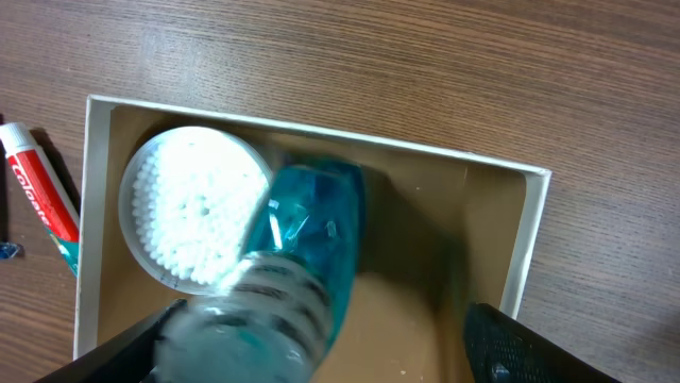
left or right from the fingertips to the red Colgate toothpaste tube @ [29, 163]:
left
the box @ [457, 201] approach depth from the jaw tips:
5 inches
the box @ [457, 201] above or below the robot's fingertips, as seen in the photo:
above
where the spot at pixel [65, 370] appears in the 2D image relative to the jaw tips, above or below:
below
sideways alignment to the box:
right: 3 inches
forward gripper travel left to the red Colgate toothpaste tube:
6 inches
